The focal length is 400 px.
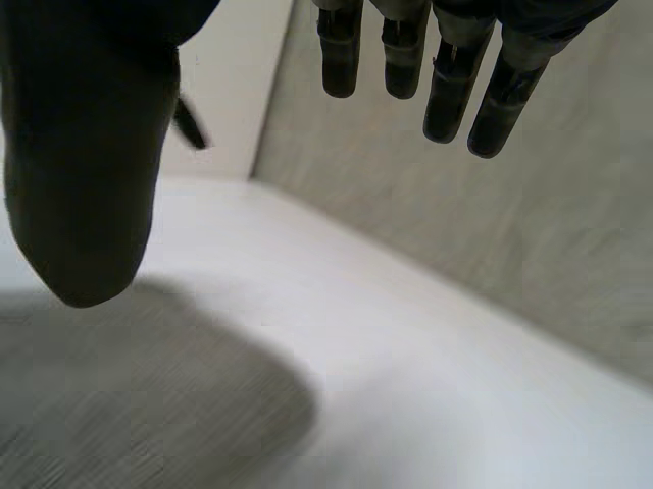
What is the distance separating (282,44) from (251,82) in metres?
0.113

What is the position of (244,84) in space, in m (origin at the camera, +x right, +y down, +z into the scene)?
(-0.161, -0.323, 0.824)

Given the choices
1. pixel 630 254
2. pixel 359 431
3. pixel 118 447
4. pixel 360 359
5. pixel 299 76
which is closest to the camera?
pixel 118 447

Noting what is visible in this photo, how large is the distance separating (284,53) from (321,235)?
47.6 cm

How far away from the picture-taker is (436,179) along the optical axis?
0.685 meters

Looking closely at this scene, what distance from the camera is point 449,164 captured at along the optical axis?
2.191 feet

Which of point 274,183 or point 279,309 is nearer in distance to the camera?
point 279,309

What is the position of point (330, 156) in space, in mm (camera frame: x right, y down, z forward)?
(15, -174, 829)

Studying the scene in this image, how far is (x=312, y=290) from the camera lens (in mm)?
452

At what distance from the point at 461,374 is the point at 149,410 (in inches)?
10.74

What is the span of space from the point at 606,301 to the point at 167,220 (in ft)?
1.972

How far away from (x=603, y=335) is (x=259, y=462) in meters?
0.522

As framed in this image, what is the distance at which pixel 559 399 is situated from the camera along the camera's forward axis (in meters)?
0.384

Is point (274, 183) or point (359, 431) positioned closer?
point (359, 431)

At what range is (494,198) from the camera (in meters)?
0.626

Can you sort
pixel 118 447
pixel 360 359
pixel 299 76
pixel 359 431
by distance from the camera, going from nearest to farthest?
pixel 118 447, pixel 359 431, pixel 360 359, pixel 299 76

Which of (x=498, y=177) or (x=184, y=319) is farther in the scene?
(x=498, y=177)

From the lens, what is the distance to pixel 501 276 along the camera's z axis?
62.9 centimetres

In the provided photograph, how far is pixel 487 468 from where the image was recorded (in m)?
0.282

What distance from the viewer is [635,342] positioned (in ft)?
1.720

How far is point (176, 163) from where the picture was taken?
782mm

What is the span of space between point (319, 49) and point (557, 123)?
1.582 feet

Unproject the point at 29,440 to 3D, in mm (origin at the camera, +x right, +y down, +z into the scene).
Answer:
(-154, 105, 209)
